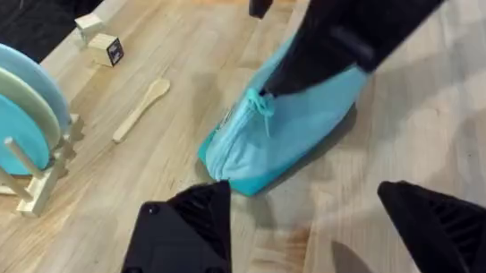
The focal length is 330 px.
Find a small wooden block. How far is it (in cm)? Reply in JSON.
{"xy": [106, 47], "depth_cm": 42.8}
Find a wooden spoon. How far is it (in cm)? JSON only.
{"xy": [159, 86], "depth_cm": 42.0}
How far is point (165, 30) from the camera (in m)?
0.498
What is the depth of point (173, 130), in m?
0.383
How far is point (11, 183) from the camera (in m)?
0.288
